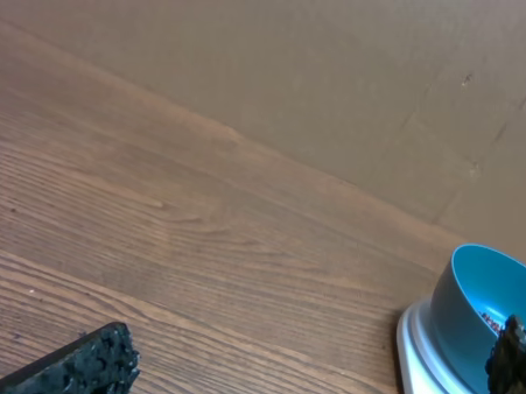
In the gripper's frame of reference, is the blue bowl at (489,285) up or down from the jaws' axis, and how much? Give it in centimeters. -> Down 17.7 cm
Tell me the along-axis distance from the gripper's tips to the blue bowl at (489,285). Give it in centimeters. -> 25.9 cm
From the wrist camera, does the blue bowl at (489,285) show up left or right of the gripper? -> Right
